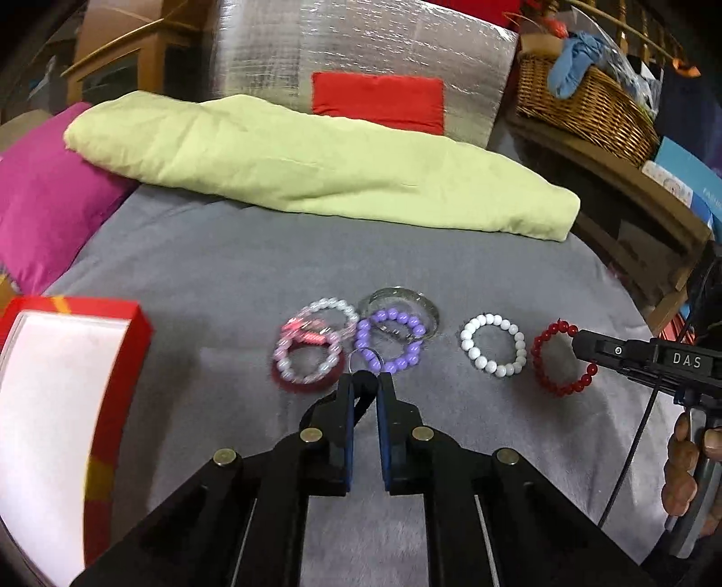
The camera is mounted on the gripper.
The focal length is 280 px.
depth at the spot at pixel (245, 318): 8.1 in
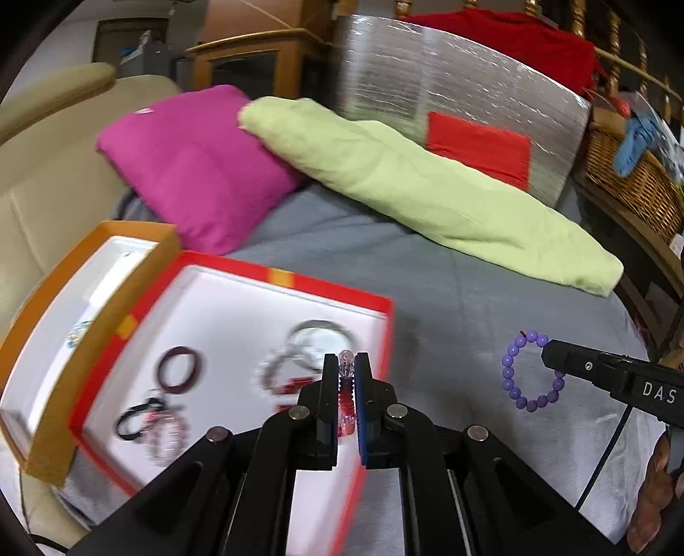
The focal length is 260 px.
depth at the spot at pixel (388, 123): 32.2 in
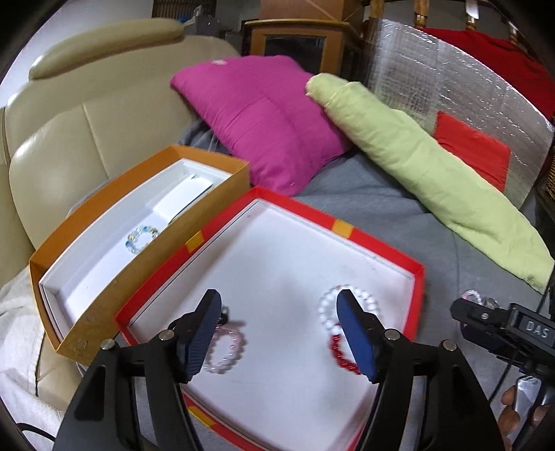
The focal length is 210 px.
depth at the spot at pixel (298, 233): 11.2 in
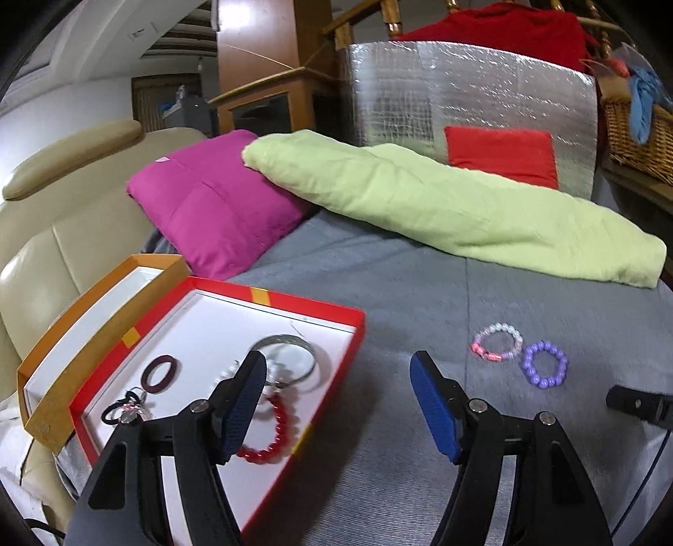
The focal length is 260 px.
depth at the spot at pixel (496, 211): 12.7 in
